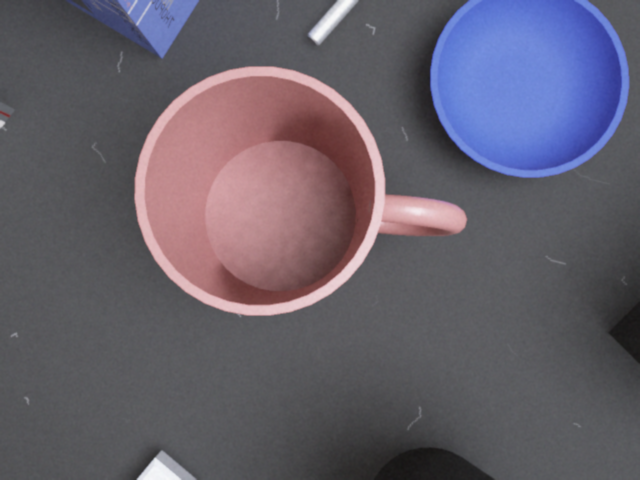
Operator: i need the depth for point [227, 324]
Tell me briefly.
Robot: Roughly 0.276 meters from the viewpoint.
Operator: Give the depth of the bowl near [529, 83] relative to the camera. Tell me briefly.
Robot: I'd estimate 0.277 meters.
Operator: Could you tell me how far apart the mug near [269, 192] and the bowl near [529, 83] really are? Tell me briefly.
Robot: Around 0.140 meters, point to point.
